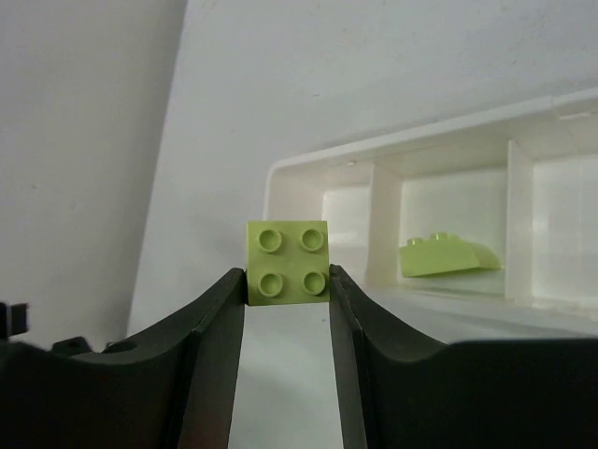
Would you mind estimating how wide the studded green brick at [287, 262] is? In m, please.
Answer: 0.031 meters
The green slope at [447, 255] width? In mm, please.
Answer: 23 millimeters
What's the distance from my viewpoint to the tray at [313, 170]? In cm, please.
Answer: 28.6 centimeters
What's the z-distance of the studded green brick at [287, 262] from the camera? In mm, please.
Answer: 143 millimeters
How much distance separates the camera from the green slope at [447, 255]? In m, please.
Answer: 0.206 meters
